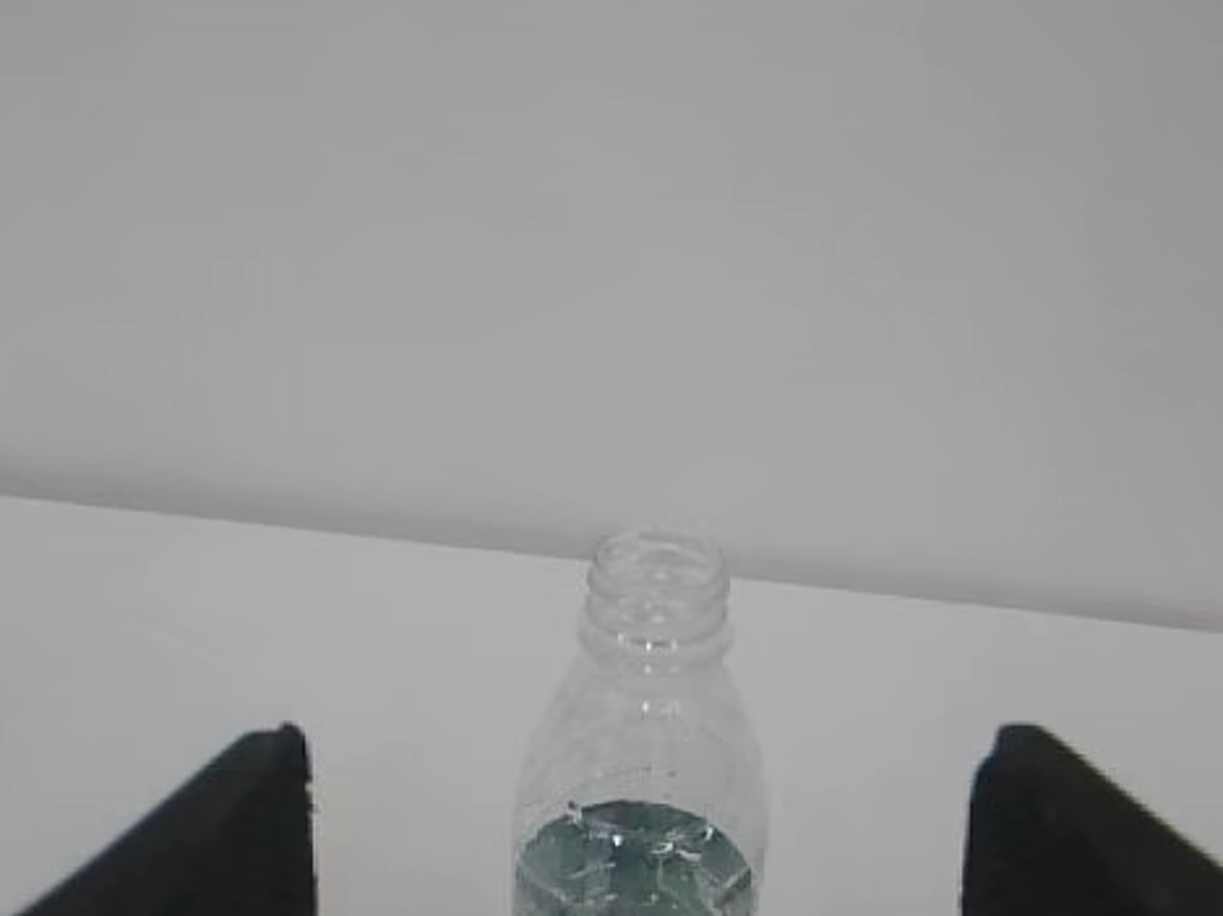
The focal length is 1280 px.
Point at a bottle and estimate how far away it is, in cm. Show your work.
Pixel: (642, 794)
Edge pixels: (514, 854), (762, 857)
Span in the image = sqrt((762 - 514)^2 + (857 - 854)^2) = 248 px
Physical span: about 5.6 cm
Depth = focal length * physical span / span in the image = 1280 * 5.6 / 248 = 28.9 cm
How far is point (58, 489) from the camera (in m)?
0.647
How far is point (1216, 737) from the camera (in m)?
0.502
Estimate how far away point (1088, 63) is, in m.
0.470
